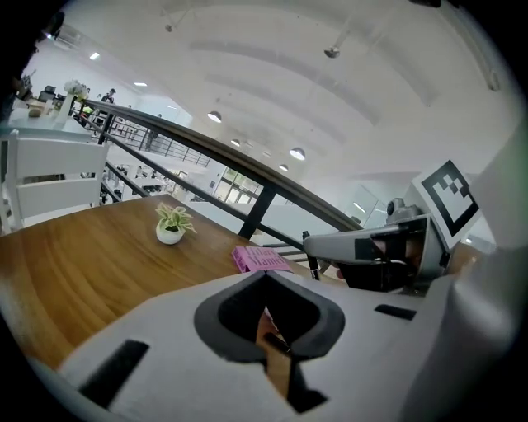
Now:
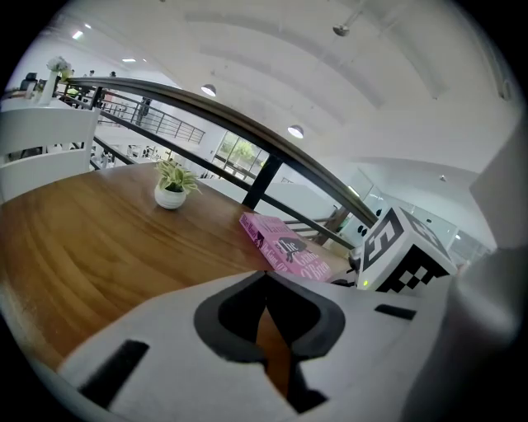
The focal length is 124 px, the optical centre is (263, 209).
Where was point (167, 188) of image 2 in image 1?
[165, 228]
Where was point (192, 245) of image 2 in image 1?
[185, 277]
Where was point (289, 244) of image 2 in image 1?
hidden
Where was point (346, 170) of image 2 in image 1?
[349, 188]
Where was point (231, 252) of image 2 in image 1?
hidden
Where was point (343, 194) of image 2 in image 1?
[336, 218]
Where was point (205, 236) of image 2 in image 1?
[197, 270]
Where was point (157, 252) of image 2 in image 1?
[156, 283]
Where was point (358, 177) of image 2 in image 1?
[361, 194]
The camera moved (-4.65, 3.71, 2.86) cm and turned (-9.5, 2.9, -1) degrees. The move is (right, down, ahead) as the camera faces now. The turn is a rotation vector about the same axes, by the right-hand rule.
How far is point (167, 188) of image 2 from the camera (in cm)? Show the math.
In image 1: (165, 228)
Lens distortion: too large to triangulate
Depth by eye ≈ 18.9 cm
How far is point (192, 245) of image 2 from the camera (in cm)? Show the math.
In image 1: (185, 277)
Lens distortion: too large to triangulate
Depth by eye ≈ 17.9 cm
